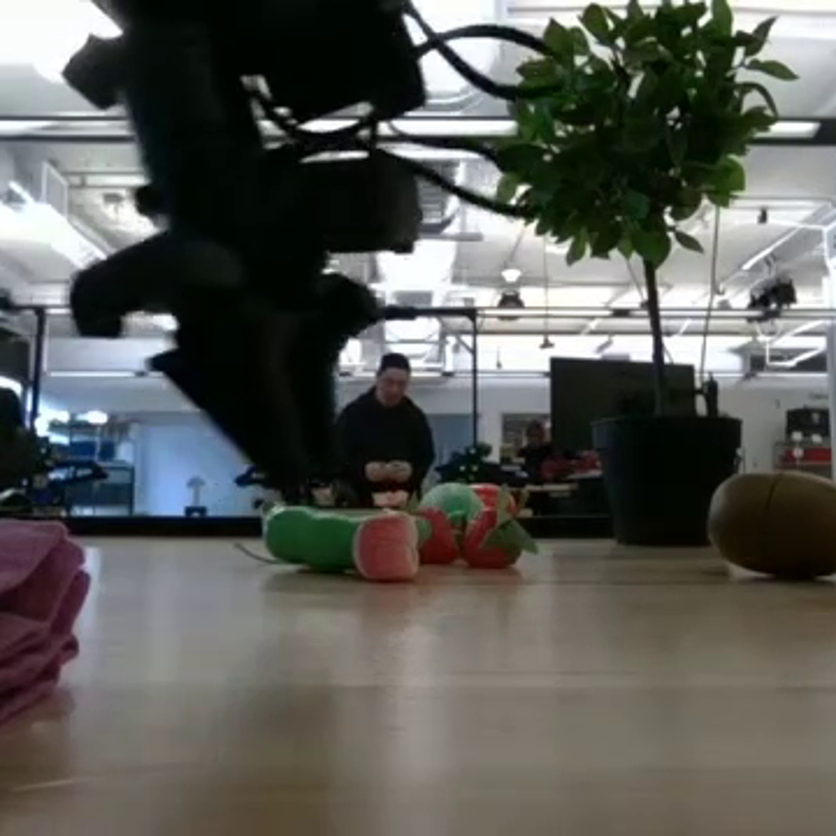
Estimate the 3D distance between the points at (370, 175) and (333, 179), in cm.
1.5
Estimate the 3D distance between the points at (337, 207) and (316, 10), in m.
0.08
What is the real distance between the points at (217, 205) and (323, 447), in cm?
11.4
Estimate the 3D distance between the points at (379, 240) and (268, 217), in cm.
4.9
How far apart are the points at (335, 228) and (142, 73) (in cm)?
10.8
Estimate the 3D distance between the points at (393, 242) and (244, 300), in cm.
7.8
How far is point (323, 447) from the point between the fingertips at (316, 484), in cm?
2.2
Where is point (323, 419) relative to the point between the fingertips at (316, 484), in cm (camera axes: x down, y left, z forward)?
-2.9, -0.1, 1.6
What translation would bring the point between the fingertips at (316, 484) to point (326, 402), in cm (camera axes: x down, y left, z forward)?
-3.6, -0.2, 1.7
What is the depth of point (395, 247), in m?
0.34
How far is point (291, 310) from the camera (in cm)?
29.4
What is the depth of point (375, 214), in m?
0.29
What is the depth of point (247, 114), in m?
0.33
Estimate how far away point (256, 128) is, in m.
0.33
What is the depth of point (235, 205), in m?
0.31
